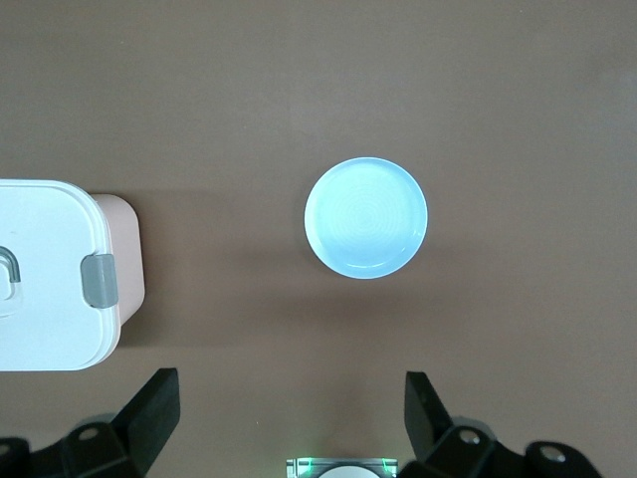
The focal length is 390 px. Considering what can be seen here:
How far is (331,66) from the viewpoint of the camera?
1.832 ft

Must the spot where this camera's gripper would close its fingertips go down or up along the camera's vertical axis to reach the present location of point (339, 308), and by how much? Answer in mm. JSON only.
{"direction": "down", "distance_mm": 50}

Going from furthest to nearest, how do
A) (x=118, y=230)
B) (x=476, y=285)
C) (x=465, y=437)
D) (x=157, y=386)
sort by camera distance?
(x=476, y=285) > (x=118, y=230) > (x=157, y=386) > (x=465, y=437)

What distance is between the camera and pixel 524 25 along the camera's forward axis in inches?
21.46

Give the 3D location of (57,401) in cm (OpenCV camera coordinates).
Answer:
(-45.8, 28.0, 66.2)

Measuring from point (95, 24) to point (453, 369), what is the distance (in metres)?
0.768

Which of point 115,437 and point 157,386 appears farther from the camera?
point 157,386

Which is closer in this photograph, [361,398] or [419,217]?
[419,217]

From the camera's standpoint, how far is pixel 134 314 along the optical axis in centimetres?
63.2

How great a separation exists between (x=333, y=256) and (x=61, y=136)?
0.454 m

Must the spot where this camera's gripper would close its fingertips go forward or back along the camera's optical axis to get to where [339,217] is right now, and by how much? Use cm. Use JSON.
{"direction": "forward", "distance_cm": 42.7}

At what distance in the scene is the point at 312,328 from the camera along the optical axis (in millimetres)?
632

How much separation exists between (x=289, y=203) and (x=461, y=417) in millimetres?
464

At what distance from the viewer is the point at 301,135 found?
0.577m

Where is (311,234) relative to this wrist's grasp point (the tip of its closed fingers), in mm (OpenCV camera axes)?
(-4, -69, 425)

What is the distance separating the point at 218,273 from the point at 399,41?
443mm

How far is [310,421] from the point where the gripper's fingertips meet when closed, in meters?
0.561

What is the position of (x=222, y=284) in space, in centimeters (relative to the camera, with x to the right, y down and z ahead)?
(-15.9, 7.0, 62.1)

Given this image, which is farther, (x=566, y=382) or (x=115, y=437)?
(x=566, y=382)

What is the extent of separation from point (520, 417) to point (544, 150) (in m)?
0.448

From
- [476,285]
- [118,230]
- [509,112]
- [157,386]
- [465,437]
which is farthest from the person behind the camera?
[476,285]

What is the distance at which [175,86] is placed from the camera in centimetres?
56.6

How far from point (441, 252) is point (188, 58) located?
48.0 cm

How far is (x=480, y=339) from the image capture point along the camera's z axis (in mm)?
632

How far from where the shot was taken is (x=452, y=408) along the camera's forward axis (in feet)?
2.152

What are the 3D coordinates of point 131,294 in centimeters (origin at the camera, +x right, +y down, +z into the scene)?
(-27.3, 7.8, 55.4)

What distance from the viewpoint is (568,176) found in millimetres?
583
